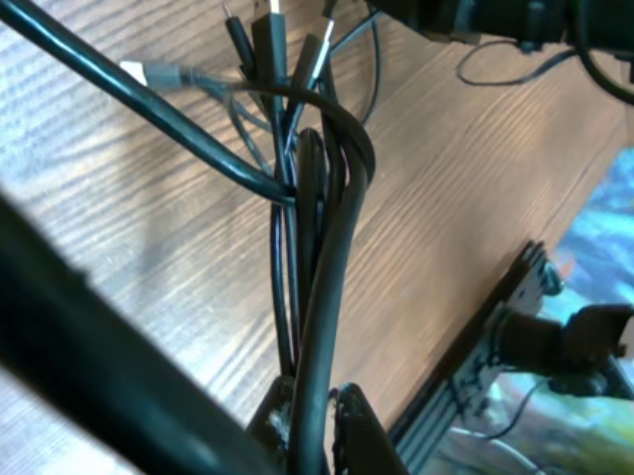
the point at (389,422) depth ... 46.7 cm.
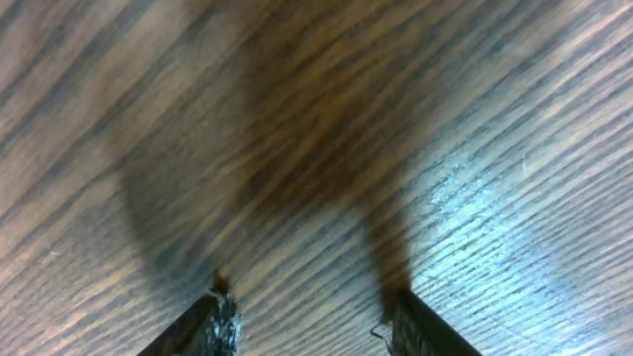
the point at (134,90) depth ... 7.0 cm.
